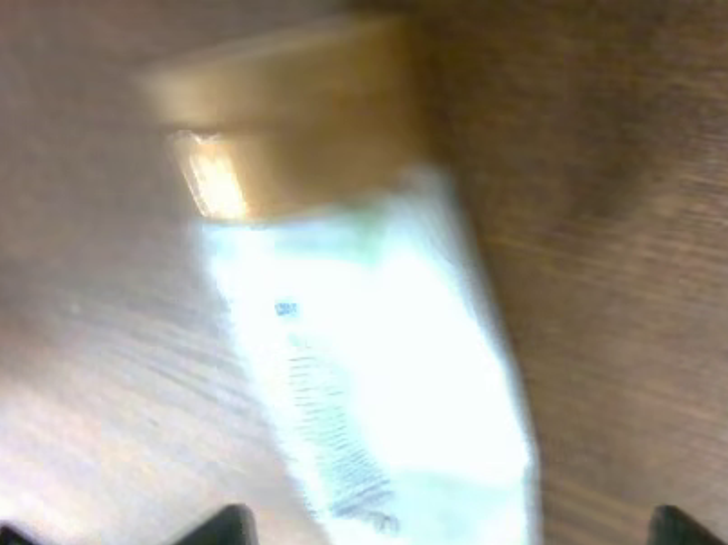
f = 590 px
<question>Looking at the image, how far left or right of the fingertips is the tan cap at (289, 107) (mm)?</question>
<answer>That's 25mm to the left.</answer>
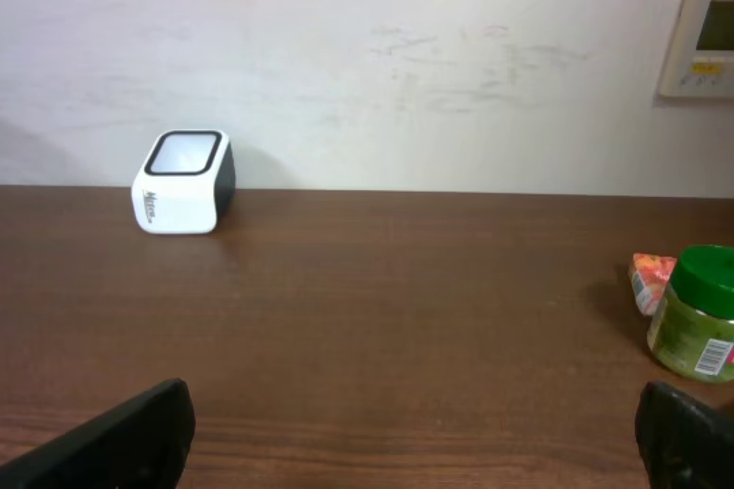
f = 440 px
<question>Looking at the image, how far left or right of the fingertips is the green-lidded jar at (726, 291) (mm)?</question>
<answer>That's 205mm to the right.</answer>
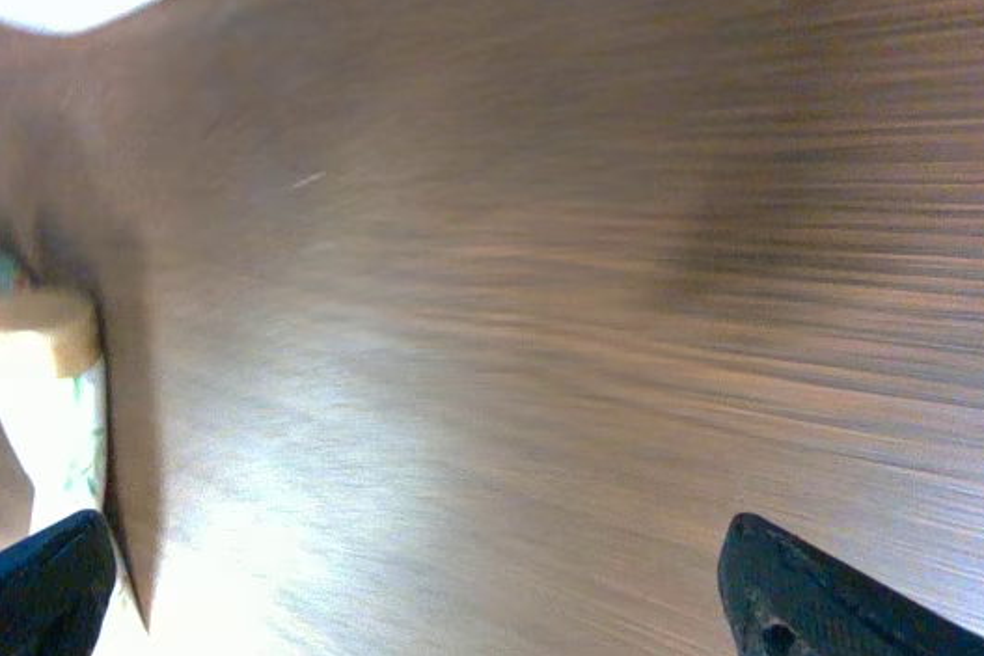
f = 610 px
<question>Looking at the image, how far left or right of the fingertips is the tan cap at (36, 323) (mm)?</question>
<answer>That's 163mm to the left.</answer>
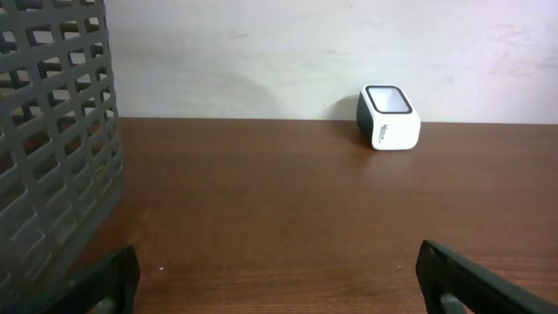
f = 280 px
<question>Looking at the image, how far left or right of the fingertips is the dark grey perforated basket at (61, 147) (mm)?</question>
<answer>That's 184mm to the left.</answer>
